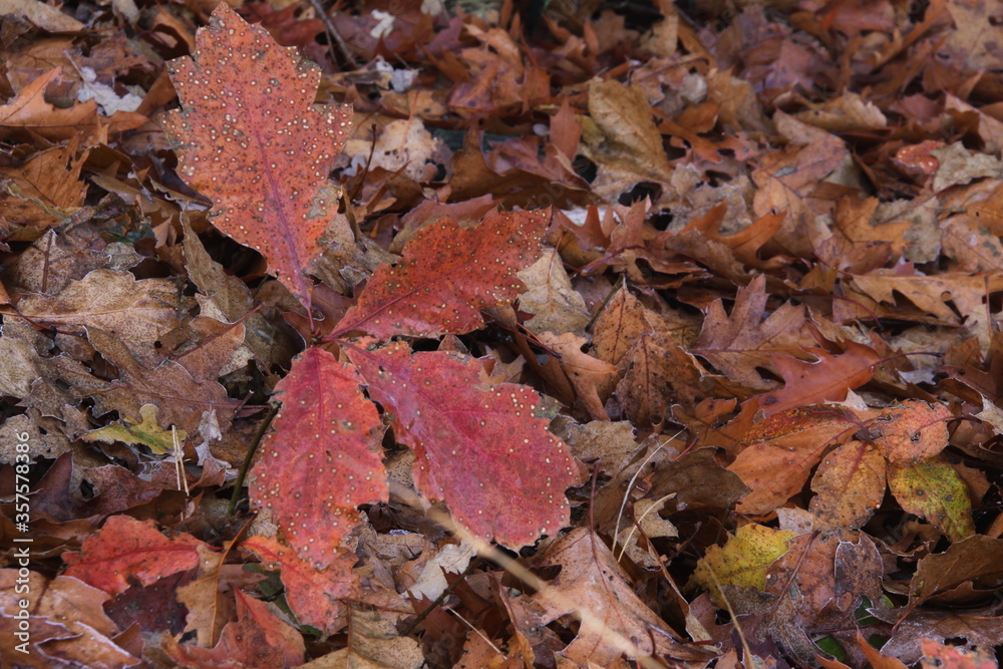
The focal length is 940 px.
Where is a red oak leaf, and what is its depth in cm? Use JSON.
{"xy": [473, 442], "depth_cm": 42.5}
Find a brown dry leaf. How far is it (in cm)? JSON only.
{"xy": [111, 310], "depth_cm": 53.0}
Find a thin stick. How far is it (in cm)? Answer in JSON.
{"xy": [250, 457], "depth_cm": 46.3}
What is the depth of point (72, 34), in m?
0.68
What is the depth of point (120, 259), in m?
0.56
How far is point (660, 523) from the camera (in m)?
0.54
